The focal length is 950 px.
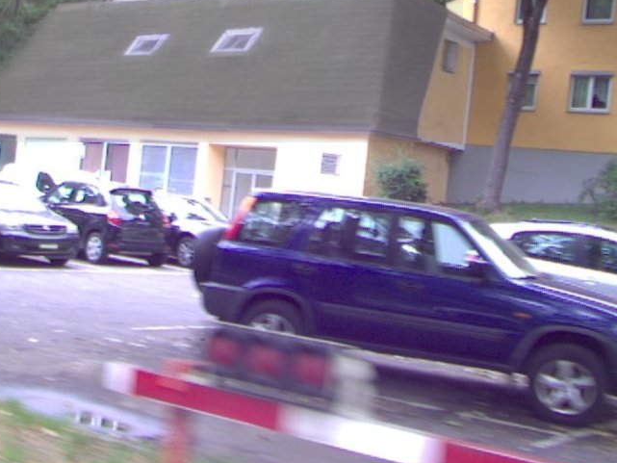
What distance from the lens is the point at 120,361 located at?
8651mm

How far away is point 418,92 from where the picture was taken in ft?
96.9

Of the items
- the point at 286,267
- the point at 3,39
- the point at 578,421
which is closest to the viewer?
the point at 578,421

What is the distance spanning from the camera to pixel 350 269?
853 cm

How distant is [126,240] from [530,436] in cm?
1180

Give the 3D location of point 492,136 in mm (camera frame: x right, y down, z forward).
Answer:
(6084, -3033, 31701)

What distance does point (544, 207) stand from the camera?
29.3 metres

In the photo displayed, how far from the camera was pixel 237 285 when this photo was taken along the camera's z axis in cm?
889

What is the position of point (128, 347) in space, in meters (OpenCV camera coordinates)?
(-1.80, 1.12, 9.42)

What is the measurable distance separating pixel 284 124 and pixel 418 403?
73.6 ft

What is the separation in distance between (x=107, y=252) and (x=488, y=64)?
1819 centimetres

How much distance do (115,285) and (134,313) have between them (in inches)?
118

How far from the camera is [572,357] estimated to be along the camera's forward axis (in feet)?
25.4

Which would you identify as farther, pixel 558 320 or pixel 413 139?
pixel 413 139

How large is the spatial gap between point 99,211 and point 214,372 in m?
9.91

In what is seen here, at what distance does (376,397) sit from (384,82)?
20585mm

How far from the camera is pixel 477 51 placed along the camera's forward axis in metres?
32.1

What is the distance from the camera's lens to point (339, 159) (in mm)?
27681

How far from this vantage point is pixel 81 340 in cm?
955

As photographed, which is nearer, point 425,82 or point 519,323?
point 519,323

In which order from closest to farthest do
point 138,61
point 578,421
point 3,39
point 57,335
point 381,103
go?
point 578,421
point 57,335
point 381,103
point 138,61
point 3,39

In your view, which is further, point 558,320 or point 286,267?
point 286,267

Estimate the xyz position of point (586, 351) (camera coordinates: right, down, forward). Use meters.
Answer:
(2.35, 0.98, 8.11)
